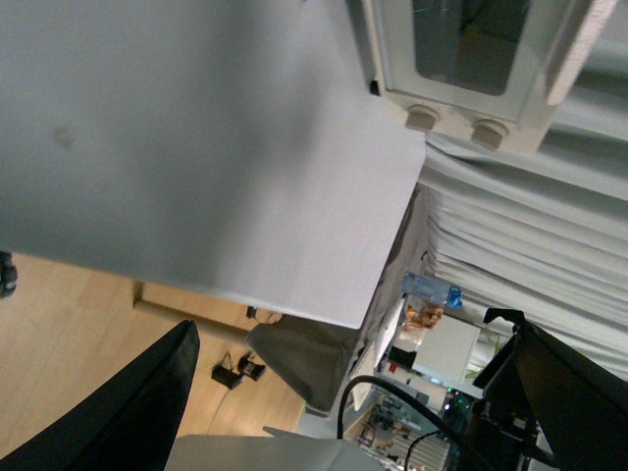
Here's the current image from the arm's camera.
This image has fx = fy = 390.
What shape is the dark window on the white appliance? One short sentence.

It is a rectangle with rounded corners.

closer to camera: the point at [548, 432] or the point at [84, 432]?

the point at [84, 432]

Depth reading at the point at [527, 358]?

94 millimetres

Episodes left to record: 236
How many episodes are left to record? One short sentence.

There are 236 episodes left to record.

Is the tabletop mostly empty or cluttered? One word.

Empty

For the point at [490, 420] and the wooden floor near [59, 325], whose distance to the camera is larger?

the wooden floor near [59, 325]

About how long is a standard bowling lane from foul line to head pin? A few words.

About 18 metres (60 feet)

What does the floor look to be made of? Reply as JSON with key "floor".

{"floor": "wood"}

